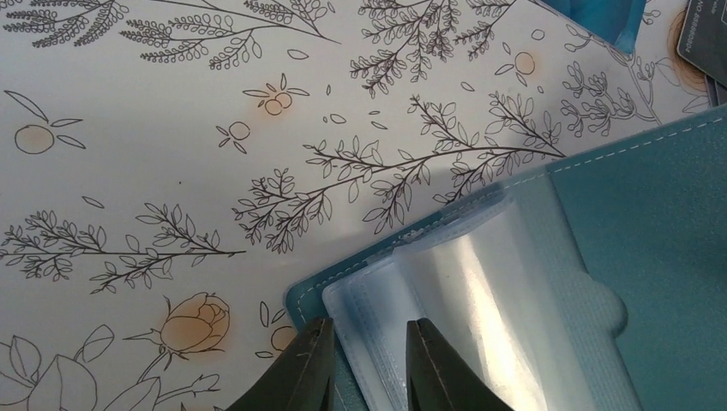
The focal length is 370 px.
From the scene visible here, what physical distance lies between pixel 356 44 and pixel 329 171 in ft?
0.143

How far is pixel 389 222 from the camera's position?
0.404 ft

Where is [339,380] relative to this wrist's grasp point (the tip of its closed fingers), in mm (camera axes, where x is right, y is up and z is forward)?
(-9, -19, 17)

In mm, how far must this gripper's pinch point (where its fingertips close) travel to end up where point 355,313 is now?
18

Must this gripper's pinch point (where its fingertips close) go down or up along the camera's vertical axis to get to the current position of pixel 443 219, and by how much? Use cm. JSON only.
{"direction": "up", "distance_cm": 2.9}

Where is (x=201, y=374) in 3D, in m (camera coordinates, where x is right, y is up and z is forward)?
(-0.047, -0.049, 0.106)

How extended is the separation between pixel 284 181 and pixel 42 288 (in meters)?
0.069

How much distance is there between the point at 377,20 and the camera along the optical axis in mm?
125

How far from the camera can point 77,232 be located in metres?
0.099

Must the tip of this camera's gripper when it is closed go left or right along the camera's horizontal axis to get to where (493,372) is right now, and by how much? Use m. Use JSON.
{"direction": "right", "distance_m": 0.038}

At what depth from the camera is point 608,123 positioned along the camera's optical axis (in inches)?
5.94

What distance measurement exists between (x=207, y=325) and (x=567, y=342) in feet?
0.384

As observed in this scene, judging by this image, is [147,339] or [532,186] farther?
[532,186]

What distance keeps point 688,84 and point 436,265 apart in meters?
0.153

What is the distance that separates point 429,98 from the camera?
0.129 meters

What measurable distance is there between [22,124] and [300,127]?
7.3 cm

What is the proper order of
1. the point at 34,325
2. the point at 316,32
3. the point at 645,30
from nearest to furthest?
1. the point at 34,325
2. the point at 316,32
3. the point at 645,30

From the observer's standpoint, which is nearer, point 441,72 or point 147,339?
point 147,339

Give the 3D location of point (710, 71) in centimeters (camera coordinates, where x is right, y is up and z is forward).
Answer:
(15.6, 6.0, 16.6)

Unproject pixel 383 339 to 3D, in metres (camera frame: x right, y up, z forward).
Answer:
(0.006, -0.041, 0.114)

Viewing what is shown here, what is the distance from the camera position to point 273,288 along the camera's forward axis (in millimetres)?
112

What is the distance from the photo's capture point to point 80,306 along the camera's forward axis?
9.8 cm

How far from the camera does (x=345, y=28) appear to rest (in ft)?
0.400

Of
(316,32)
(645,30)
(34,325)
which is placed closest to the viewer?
(34,325)

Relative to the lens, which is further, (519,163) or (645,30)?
(645,30)

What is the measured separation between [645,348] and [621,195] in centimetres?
5.3

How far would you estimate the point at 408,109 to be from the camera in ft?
0.416
